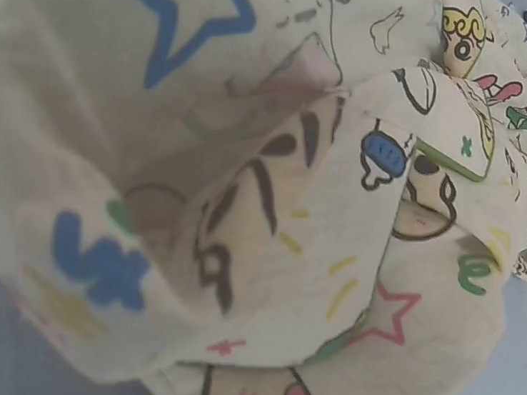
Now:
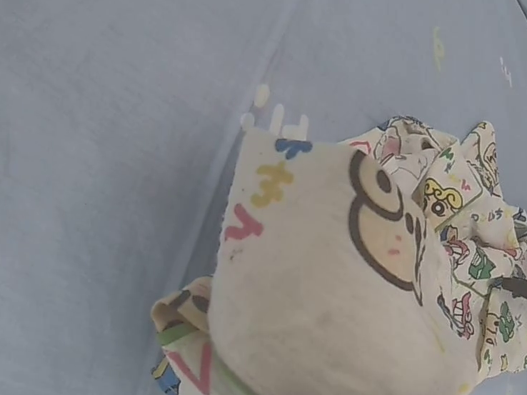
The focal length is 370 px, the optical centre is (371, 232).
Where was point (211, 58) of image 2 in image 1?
out of view
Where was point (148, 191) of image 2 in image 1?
out of view
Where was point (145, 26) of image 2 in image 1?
out of view
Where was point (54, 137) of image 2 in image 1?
out of view
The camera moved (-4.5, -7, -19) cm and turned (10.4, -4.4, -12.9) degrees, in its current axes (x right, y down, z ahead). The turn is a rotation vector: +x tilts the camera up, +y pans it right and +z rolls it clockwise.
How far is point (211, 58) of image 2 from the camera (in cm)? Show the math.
In image 1: out of view, so can't triangulate
Depth by eye ≈ 17.7 cm
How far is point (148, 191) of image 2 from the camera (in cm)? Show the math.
In image 1: out of view, so can't triangulate
Depth by eye ≈ 15.5 cm
